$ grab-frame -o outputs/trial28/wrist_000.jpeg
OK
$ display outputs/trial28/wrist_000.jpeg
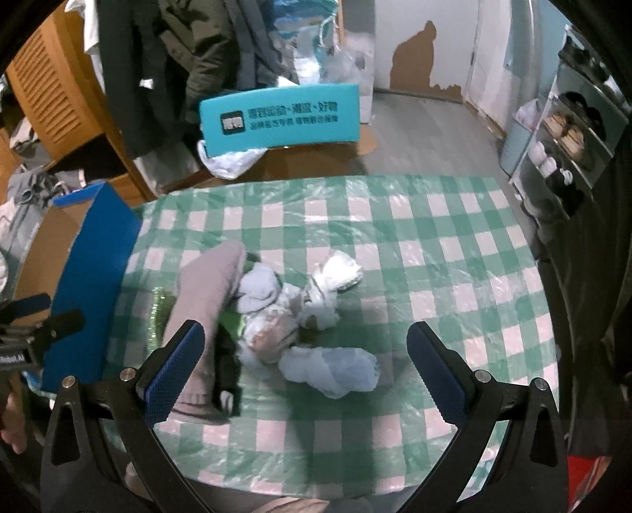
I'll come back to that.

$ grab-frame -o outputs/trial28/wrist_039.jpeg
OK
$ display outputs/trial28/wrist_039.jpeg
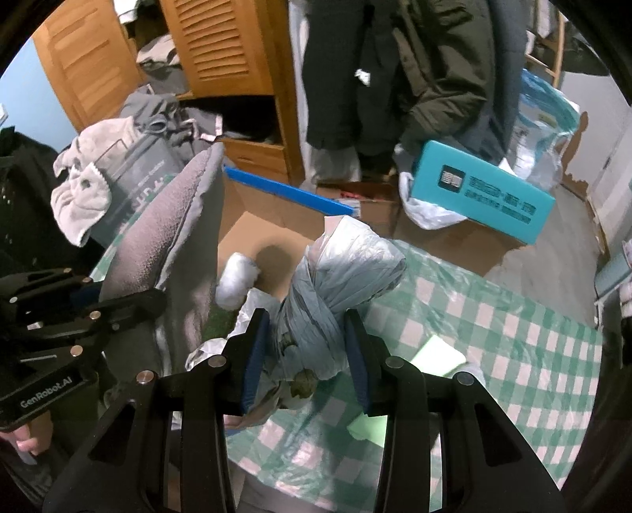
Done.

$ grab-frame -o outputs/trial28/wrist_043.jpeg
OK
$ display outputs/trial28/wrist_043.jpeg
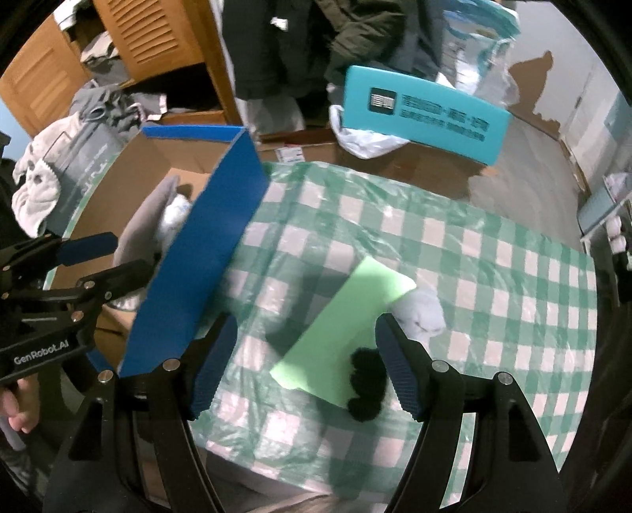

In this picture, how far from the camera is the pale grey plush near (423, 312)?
216 mm
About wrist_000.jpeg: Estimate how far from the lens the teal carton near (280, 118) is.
449 mm
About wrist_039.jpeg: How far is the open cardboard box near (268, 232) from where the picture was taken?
414 mm
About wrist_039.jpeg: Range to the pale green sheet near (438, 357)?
282 mm
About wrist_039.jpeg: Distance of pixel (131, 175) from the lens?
480 mm
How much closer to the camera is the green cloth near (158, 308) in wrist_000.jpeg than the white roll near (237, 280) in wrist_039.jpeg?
126 mm
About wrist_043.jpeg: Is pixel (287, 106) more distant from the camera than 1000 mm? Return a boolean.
False
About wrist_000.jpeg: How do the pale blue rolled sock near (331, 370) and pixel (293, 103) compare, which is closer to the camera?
The pale blue rolled sock near (331, 370)
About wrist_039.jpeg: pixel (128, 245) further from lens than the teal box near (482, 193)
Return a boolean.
False
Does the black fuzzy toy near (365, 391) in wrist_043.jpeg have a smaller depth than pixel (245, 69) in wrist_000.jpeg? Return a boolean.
True
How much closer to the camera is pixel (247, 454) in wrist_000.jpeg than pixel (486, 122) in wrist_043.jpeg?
146 mm
